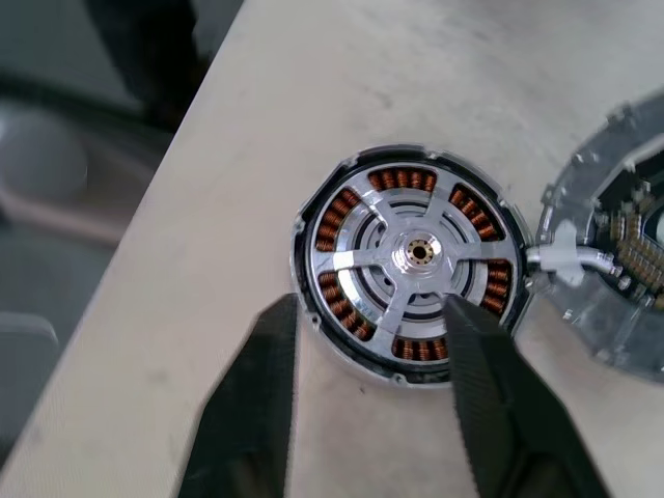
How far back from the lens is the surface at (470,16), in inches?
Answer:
The camera is 9.5 inches from the surface at (470,16).
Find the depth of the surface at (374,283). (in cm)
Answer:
I'd say 14.3 centimeters.
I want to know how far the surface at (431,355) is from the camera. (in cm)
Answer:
That's 13.8 centimeters.
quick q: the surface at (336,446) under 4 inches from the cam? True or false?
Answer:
False
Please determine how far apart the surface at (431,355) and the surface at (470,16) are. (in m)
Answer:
About 0.211 meters, straight-line.
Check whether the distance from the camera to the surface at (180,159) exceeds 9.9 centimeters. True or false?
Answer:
True
